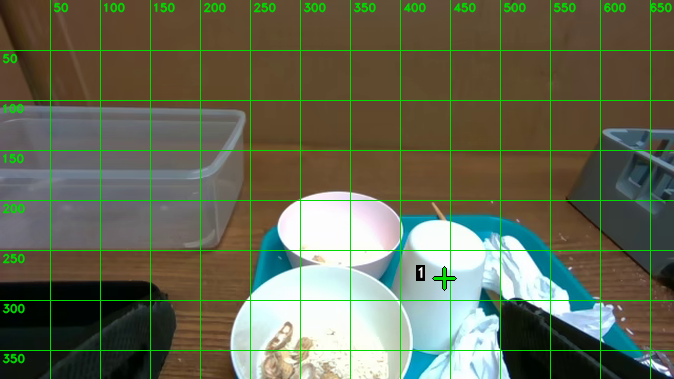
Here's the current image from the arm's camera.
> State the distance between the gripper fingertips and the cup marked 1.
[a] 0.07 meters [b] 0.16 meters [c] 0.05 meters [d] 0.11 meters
b
